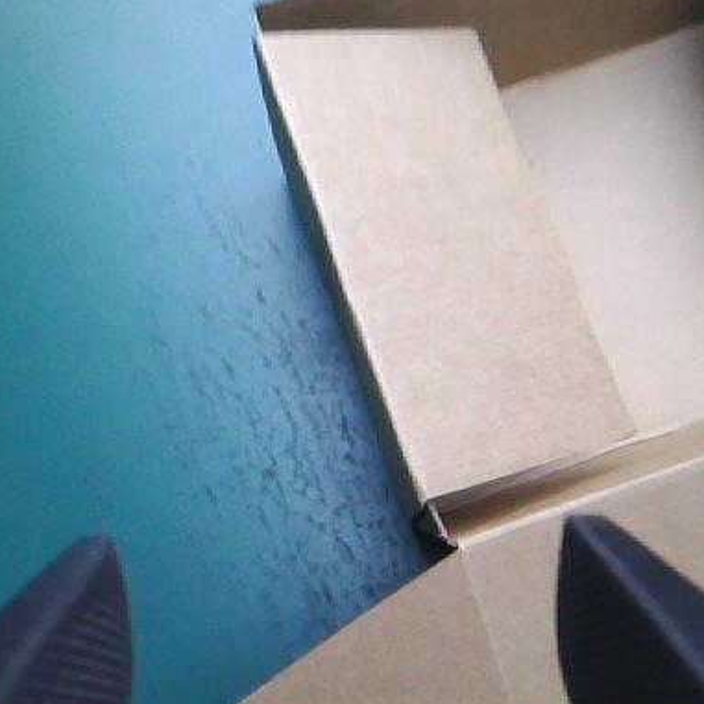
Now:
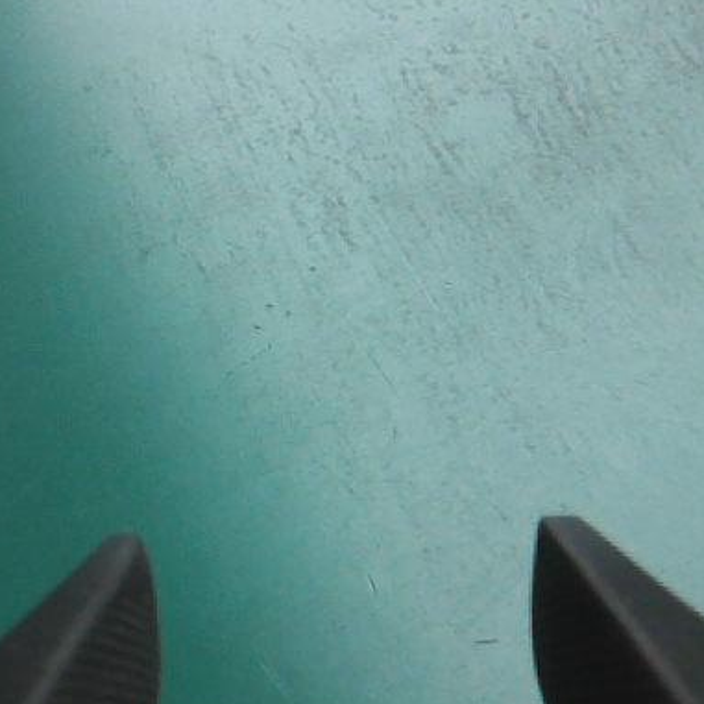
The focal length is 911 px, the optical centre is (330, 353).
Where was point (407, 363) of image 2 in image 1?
out of view
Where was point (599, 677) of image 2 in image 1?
on the gripper
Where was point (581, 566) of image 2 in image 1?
on the gripper
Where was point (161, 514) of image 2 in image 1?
out of view
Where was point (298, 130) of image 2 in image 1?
[269, 473]
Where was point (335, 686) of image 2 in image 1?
out of view
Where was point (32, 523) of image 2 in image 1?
out of view
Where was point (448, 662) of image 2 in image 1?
out of view
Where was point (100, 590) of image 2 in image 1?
on the gripper
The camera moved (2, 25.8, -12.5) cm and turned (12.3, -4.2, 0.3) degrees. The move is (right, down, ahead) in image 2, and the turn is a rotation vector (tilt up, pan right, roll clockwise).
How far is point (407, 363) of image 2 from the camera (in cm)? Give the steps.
In image 1: out of view, so can't triangulate
Depth by eye ~ 42.7 cm
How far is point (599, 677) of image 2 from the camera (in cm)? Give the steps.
In image 1: it moves with the camera, so can't triangulate
Depth by eye ~ 9.3 cm
